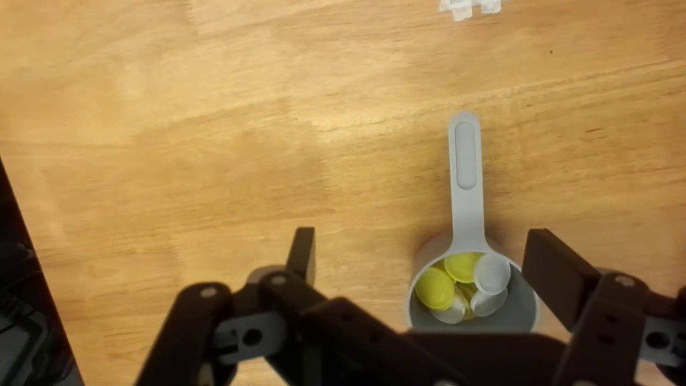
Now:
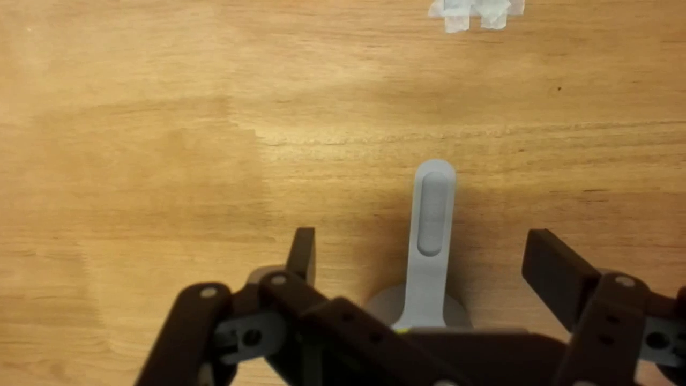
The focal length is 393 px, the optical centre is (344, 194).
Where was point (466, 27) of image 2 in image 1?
[470, 14]
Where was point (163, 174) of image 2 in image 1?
[239, 168]
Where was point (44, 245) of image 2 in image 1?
[143, 243]
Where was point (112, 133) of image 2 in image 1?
[196, 140]
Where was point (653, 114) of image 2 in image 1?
[630, 61]
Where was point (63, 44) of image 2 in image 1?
[155, 75]
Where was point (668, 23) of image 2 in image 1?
out of view
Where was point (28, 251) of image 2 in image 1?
[129, 250]
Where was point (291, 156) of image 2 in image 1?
[342, 137]
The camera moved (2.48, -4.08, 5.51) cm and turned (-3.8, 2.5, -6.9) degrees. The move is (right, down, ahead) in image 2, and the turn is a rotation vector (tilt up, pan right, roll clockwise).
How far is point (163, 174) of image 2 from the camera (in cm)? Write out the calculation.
Match in image 1: (239, 168)
Lens distortion: small
Corrected for the turn = (239, 168) rotated by (3.8, -2.5, 6.9) degrees = (225, 127)
Shift in x = 225 - 163 = 62 px
Pixels from centre = 225 - 344 = -119 px
Depth = (focal length * move right - pixels from centre * move ahead) / shift = (393 * 2.48 - (-119) * 5.51) / 62 = (974.64 - (-655.69)) / 62 = 1630.33 / 62 = 26.3 cm
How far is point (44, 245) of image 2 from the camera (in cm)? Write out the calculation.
Match in image 1: (143, 243)
Lens distortion: small
Corrected for the turn = (143, 243) rotated by (3.8, -2.5, 6.9) degrees = (119, 192)
Shift in x = 119 - 44 = 75 px
Pixels from centre = 119 - 344 = -225 px
Depth = (focal length * move right - pixels from centre * move ahead) / shift = (393 * 2.48 - (-225) * 5.51) / 75 = (974.64 - (-1239.75)) / 75 = 2214.39 / 75 = 29.5 cm
